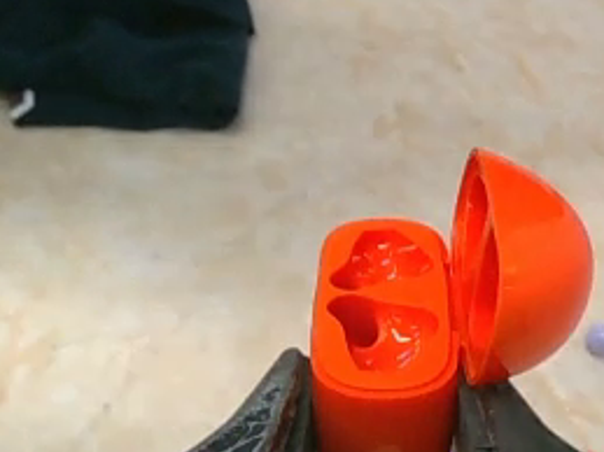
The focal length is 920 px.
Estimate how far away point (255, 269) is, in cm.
46.5
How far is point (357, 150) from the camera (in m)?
0.56
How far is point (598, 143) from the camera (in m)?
0.61
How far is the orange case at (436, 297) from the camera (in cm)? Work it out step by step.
True size: about 4.7 cm
Edges: (315, 424), (546, 184)
Apparent size = sqrt((546 - 315)^2 + (424 - 184)^2) = 333 px
Depth = focal length * true size / apparent size = 920 * 4.7 / 333 = 13.0 cm
